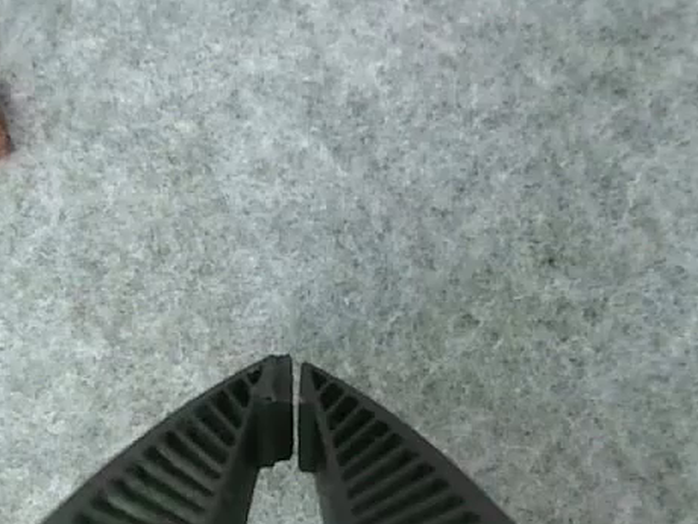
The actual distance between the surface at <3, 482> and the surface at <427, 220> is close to 10.3 cm.
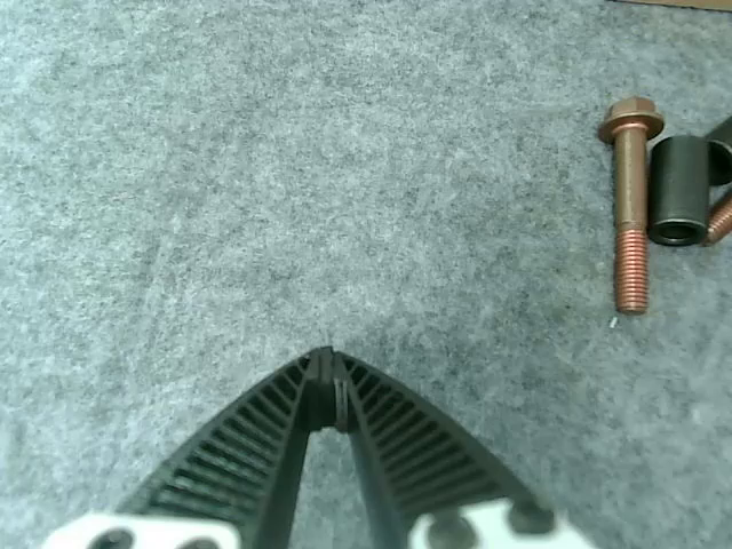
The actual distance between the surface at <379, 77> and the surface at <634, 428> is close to 14.9 cm.
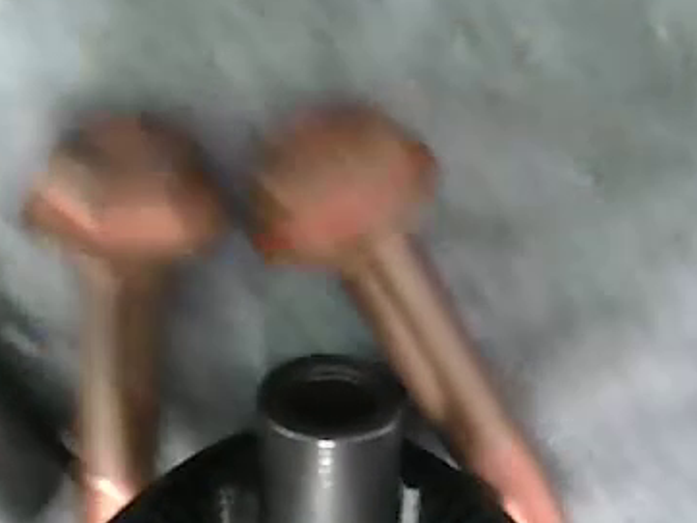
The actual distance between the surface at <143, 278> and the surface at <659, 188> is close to 6.0 cm.
